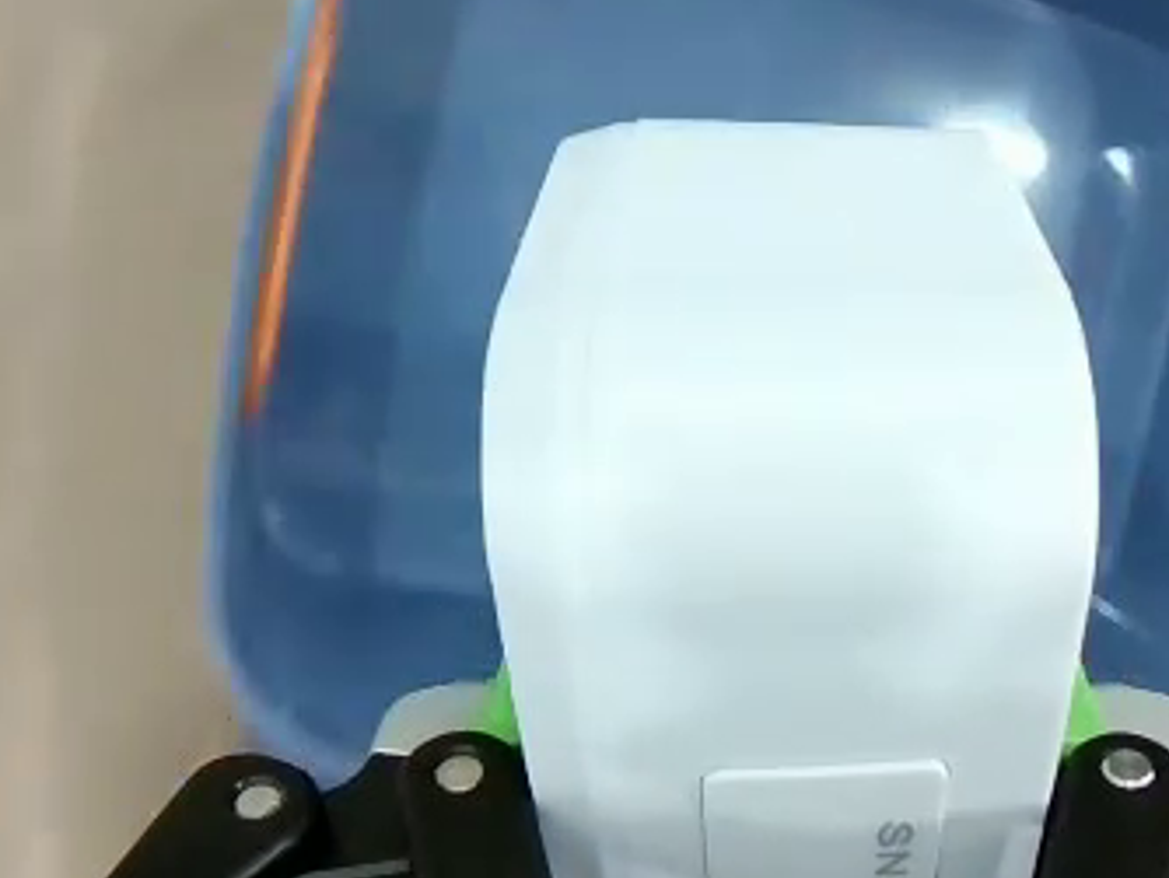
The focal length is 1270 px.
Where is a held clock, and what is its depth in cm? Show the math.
Position in the image: (789, 487)
Edges: (491, 591), (1086, 591)
Size in the image = 1086 − 491 = 595 px
Physical size ≈ 4.4 cm
Distance = focal length × physical size ÷ size in the image = 1270 × 4.4 ÷ 595 = 9.4 cm
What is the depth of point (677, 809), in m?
0.10
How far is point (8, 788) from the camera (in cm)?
27.6
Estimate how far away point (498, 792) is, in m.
0.10
